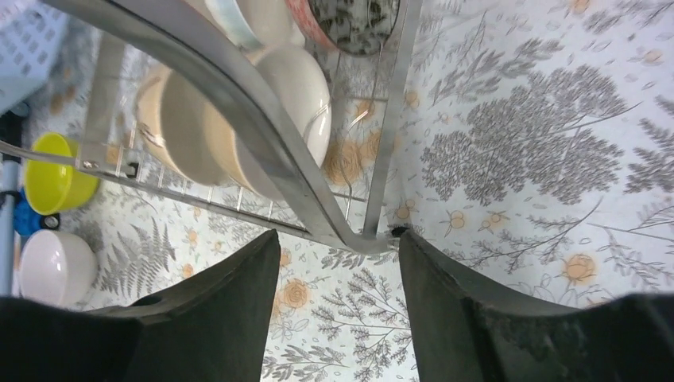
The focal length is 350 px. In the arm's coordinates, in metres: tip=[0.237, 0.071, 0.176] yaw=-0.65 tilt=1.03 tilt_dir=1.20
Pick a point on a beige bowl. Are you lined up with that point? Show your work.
Beige bowl: at (172, 103)
Where the gripper would land if it went straight down: (422, 232)
Error right in the picture ≈ -0.143 m
Error up in the picture ≈ 0.092 m
Picture right, in the arm's axes = (cos(yaw), sin(yaw)) = (cos(-0.65), sin(-0.65)) = (0.796, -0.605)
Picture up, in the arm's axes = (-sin(yaw), cos(yaw)) = (0.605, 0.796)
Move = error right × picture right + error up × picture up = -0.143 × (0.796, -0.605) + 0.092 × (0.605, 0.796) = (-0.058, 0.160) m
New position = tip + move = (0.237, 0.071) + (-0.058, 0.160) = (0.179, 0.231) m
Distance to move = √((-0.058)² + 0.160²) = 0.170 m
Lined up (within 0.02 m)? 0.170 ≥ 0.02, so no
